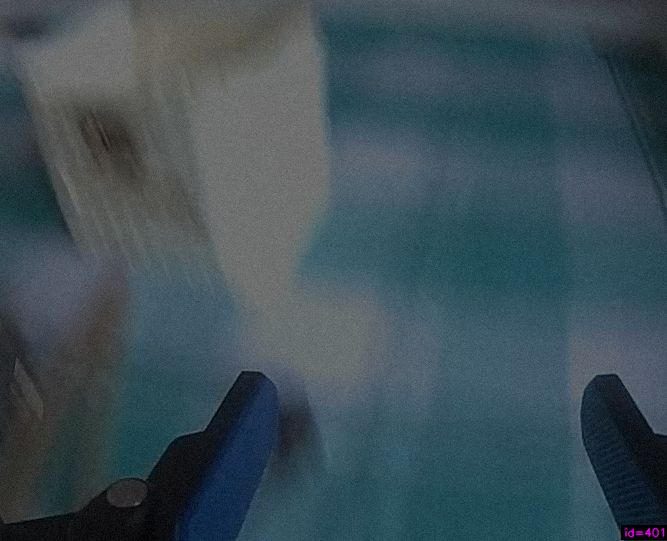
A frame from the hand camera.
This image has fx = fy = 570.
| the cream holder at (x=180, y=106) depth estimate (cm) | 25.6 |
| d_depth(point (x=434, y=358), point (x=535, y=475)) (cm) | 5.5 |
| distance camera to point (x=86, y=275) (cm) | 34.6 |
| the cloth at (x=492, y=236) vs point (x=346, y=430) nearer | point (x=346, y=430) |
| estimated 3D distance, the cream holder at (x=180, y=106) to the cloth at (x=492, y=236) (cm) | 21.0 |
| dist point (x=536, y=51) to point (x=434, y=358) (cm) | 45.8 |
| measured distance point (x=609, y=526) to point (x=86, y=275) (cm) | 32.8 |
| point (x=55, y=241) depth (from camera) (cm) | 37.2 |
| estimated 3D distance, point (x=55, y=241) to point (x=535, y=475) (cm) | 33.9 |
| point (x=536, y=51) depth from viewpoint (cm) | 58.8 |
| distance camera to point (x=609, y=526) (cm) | 20.9 |
